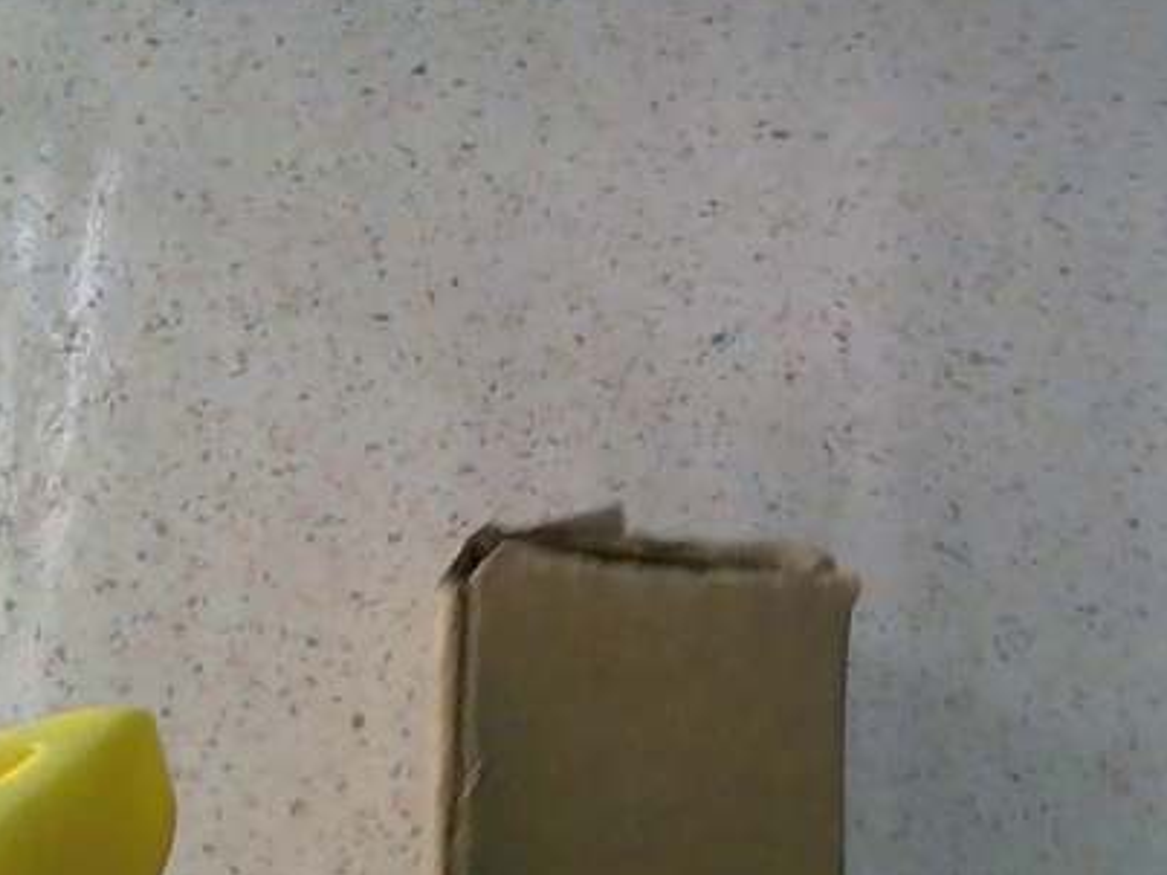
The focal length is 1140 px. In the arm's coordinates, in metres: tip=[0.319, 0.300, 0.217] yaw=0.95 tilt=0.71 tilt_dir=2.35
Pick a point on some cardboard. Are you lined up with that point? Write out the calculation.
Cardboard: pixel (644, 693)
Going straight down, the gripper lands at: (634, 719)
Error right in the image ≈ 0.002 m
Error up in the image ≈ 0.003 m
Image right, in the arm's axes = (cos(yaw), sin(yaw)) = (cos(0.95), sin(0.95)) = (0.582, 0.813)
Image up, in the arm's axes = (-sin(yaw), cos(yaw)) = (-0.813, 0.582)
Move = error right × image right + error up × image up = 0.002 × (0.582, 0.813) + 0.003 × (-0.813, 0.582) = (-0.001, 0.003) m
New position = tip + move = (0.319, 0.300) + (-0.001, 0.003) = (0.318, 0.303) m
Distance to move = √((-0.001)² + 0.003²) = 0.003 m
Lined up (within 0.02 m)? 0.003 < 0.02, so yes
